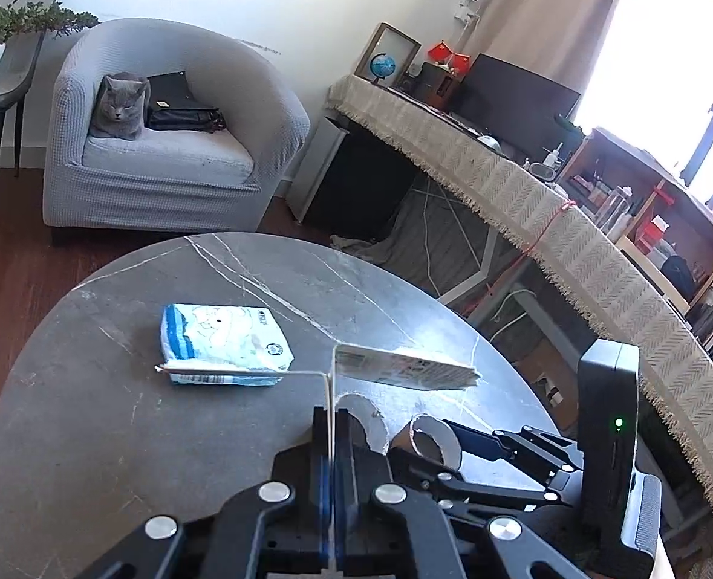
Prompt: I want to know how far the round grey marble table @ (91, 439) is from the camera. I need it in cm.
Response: 13.9

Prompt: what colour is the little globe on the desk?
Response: blue

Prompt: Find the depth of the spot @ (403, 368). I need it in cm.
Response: 13.9

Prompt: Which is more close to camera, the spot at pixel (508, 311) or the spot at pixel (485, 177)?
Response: spot at pixel (485, 177)

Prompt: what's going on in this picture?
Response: a gripper is reaching over a round table with a soft packet and a couple of cardboard rolls on it, with a cat sitting in an armchair and a cluttered desk in the background.

